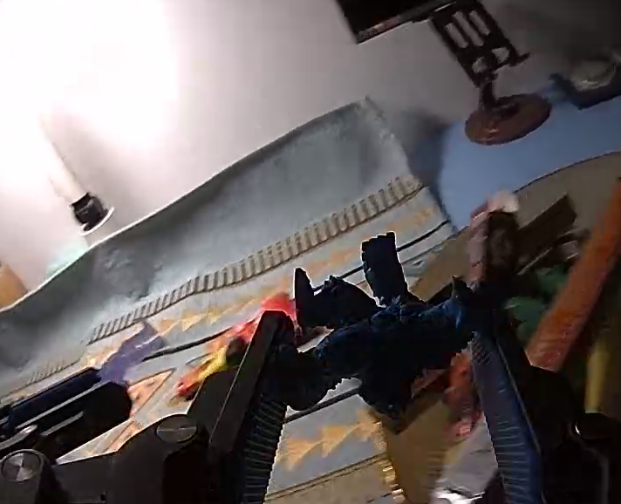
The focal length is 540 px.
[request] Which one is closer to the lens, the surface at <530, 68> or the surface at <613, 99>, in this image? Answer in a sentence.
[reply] The surface at <613, 99> sits closer.
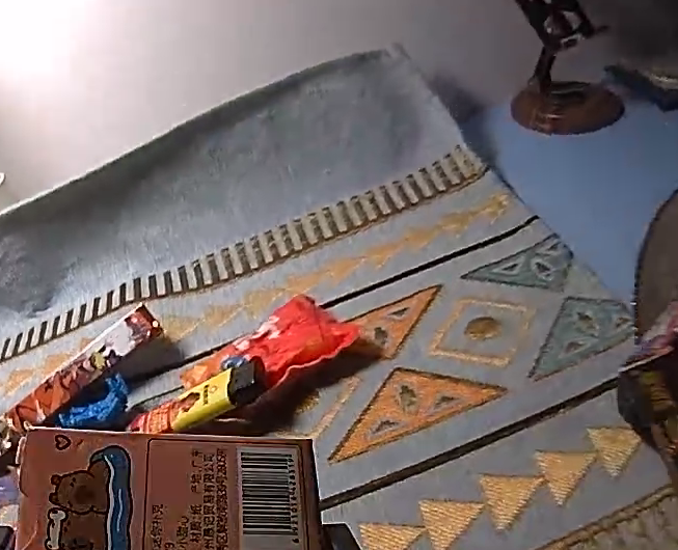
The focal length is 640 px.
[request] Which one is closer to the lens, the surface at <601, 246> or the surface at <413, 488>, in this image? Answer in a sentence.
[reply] The surface at <413, 488> sits closer.
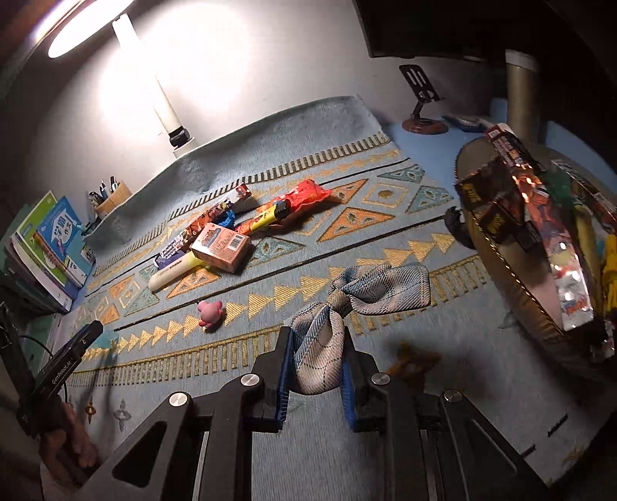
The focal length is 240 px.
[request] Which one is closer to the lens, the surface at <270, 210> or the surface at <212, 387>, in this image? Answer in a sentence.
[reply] The surface at <212, 387> sits closer.
